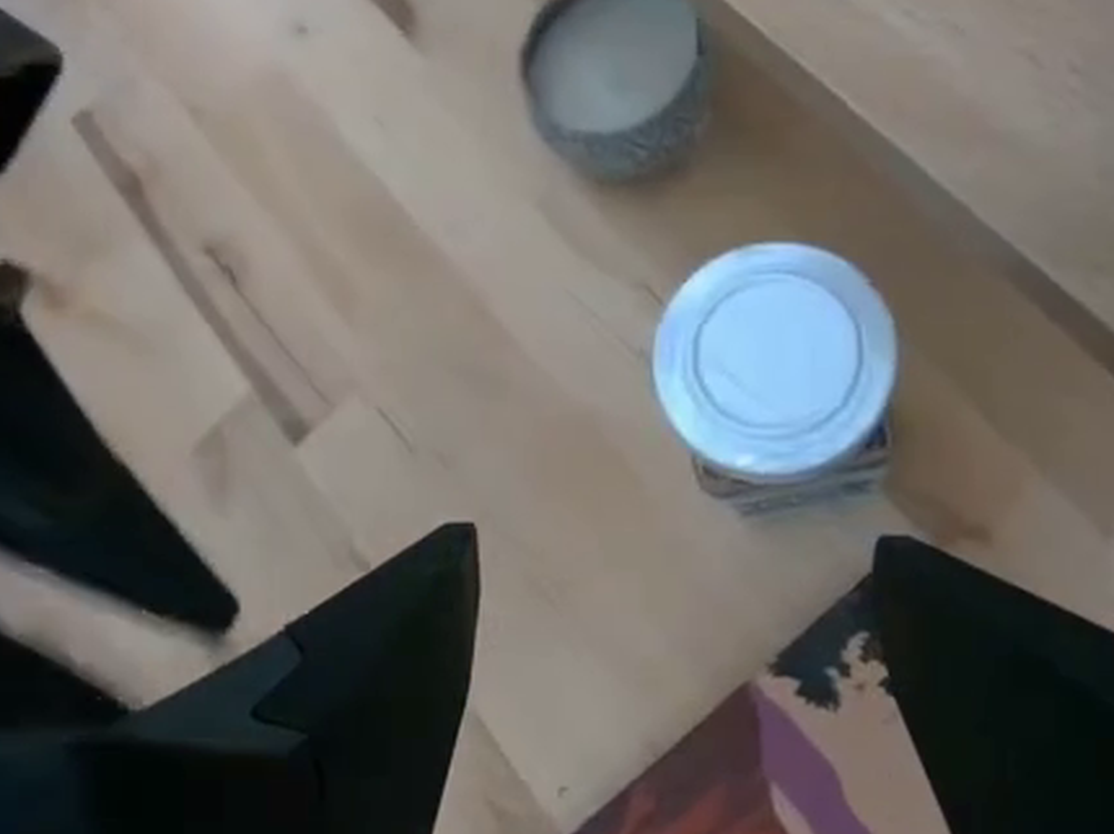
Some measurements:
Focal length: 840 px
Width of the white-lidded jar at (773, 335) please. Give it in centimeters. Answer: 4cm.
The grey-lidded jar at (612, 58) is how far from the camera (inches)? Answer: 10in.
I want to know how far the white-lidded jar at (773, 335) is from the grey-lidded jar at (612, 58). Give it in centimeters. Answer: 15cm.
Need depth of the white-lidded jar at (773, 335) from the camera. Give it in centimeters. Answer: 15cm.
